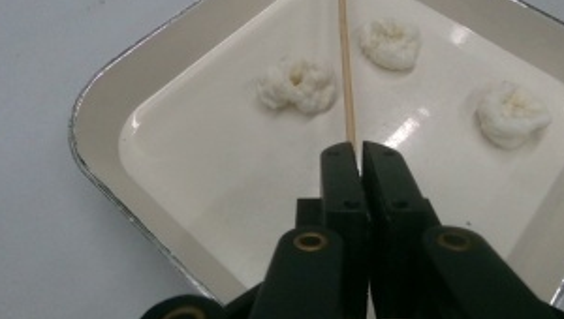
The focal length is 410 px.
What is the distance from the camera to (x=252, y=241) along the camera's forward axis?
129 millimetres

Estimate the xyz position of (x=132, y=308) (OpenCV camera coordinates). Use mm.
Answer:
(-44, 44, 124)

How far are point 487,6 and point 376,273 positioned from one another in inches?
5.03

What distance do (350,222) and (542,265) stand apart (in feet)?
0.254

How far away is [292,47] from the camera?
0.164 metres

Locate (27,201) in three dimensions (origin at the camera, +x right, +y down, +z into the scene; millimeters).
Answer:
(-84, 14, 142)

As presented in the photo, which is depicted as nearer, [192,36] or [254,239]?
[254,239]

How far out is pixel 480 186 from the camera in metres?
0.131

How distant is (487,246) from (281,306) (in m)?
0.036

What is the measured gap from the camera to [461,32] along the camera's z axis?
162mm

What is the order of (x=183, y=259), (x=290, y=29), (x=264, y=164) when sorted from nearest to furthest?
(x=183, y=259) → (x=264, y=164) → (x=290, y=29)

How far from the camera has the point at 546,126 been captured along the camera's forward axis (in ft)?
0.432

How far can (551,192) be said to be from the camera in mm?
129

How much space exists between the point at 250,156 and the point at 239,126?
0.043 feet

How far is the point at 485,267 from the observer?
61mm

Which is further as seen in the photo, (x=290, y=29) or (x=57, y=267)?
(x=290, y=29)

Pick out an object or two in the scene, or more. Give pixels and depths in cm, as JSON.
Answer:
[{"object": "shallow cream tray", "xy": [149, 60], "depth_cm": 15.0}, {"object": "thin wooden skewer", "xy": [344, 49], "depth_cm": 16.2}]

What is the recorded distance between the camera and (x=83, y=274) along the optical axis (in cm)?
12.9
